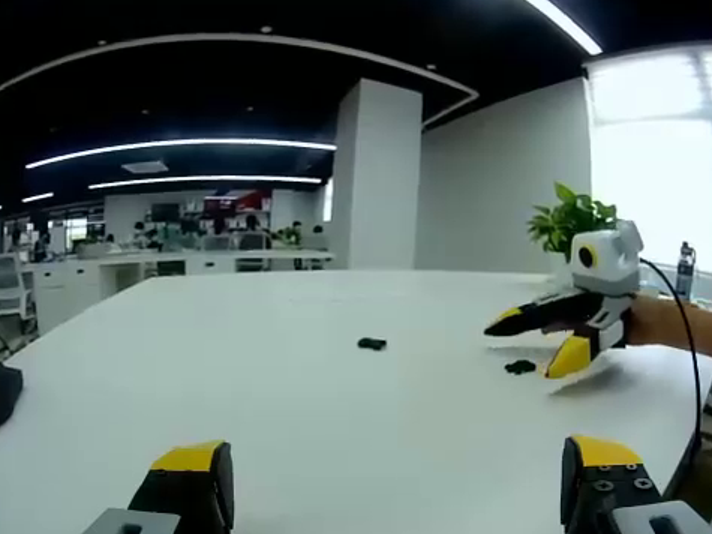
<question>Depth check: is the surface at [246, 134] in front of the white table at [344, 416] from the camera's point of view?</question>
<answer>no</answer>
<question>Which is more close to camera, the potted plant at [571, 216] or the surface at [451, 125]?</question>
<answer>the potted plant at [571, 216]</answer>
<question>Which object has the greater depth, the surface at [418, 93] or the surface at [481, 527]?</question>
<answer>the surface at [418, 93]</answer>
<question>How far from the camera would you say the surface at [376, 180] is?</question>
<answer>3.07 m</answer>
